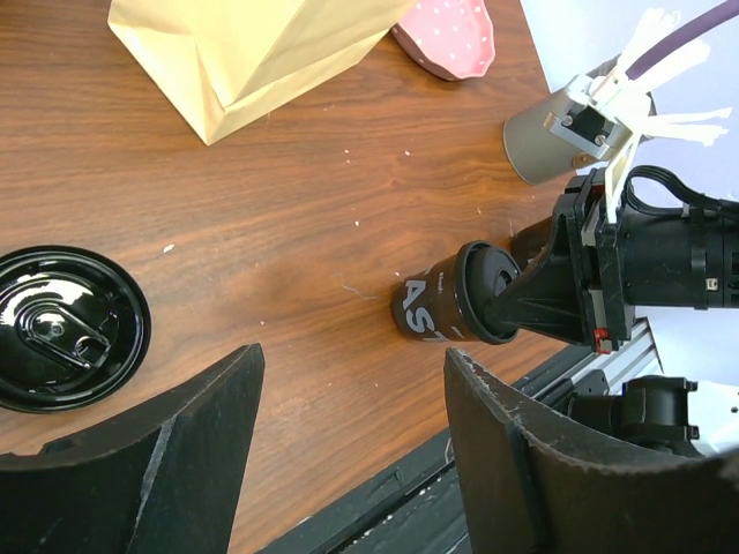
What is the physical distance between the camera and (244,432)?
5.03 inches

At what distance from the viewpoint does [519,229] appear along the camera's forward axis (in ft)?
1.939

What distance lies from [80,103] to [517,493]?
0.360 m

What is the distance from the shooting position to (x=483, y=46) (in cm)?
60.4

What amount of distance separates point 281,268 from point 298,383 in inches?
3.74

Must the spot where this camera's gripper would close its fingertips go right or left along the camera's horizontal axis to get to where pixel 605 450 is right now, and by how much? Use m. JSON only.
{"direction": "right", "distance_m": 0.044}

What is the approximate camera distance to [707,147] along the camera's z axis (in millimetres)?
647

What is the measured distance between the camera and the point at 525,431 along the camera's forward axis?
82mm

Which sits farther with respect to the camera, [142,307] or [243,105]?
[243,105]

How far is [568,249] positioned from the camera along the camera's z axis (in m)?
0.272

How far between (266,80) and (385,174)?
0.175 metres

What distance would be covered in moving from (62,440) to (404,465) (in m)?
0.372

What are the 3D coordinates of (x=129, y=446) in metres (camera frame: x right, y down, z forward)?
(-0.039, 0.026, 0.070)

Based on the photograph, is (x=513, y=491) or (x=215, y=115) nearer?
(x=513, y=491)

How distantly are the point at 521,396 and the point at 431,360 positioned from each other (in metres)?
0.356

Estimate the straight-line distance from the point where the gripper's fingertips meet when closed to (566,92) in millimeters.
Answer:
179

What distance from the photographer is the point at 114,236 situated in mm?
302

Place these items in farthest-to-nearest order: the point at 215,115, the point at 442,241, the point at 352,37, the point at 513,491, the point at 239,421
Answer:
the point at 442,241 → the point at 352,37 → the point at 215,115 → the point at 239,421 → the point at 513,491

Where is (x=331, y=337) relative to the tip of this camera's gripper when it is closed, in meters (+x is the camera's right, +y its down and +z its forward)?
(-0.031, 0.024, 0.240)

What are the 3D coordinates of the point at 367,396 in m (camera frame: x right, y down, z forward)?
(-0.008, 0.102, 0.399)

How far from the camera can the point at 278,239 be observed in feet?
1.236

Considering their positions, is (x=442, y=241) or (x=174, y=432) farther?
(x=442, y=241)

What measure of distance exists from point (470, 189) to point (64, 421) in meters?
0.453

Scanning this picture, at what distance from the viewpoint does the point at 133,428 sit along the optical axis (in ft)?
0.263

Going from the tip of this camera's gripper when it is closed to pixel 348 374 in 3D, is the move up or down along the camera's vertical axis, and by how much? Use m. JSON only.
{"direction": "down", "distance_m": 0.057}

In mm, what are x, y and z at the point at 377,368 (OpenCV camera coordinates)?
(0, 80, 411)

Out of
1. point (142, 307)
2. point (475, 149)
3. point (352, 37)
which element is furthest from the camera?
point (475, 149)
